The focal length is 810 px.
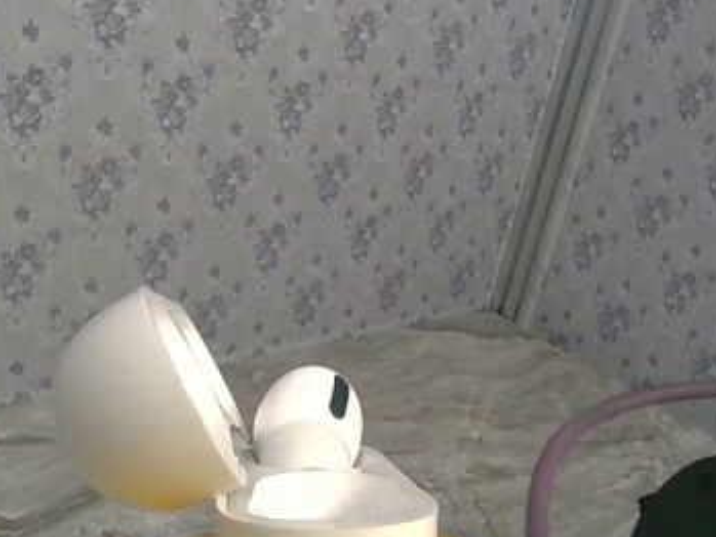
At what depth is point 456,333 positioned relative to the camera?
2.919 feet

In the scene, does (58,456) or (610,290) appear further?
(610,290)

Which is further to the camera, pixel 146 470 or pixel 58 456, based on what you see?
pixel 58 456

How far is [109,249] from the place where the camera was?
2.080 ft

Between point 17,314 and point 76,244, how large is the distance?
0.070 metres

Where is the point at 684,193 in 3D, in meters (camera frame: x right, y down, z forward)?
(0.338, -0.077, 0.858)

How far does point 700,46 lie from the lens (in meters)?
0.832

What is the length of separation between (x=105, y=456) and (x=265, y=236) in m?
0.668

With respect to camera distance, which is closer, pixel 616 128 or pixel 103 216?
pixel 103 216

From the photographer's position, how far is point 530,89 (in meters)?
0.905

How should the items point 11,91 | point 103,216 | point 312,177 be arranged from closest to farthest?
point 11,91 → point 103,216 → point 312,177

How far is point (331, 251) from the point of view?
2.622ft

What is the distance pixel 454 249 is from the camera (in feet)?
3.046

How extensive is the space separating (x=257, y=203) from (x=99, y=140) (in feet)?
0.538

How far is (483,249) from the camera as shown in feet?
3.166

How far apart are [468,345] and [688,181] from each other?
11.11 inches

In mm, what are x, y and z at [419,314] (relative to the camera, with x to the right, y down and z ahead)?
(70, 53, 931)

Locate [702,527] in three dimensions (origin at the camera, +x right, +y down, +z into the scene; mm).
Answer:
(93, 70, 219)

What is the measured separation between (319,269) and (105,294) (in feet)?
0.741

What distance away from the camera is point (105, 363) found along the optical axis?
70mm

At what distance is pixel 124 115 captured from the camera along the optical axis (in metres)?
0.600

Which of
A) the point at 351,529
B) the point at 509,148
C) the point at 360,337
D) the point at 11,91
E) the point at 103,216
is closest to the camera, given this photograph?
the point at 351,529

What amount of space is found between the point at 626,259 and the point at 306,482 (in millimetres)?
885
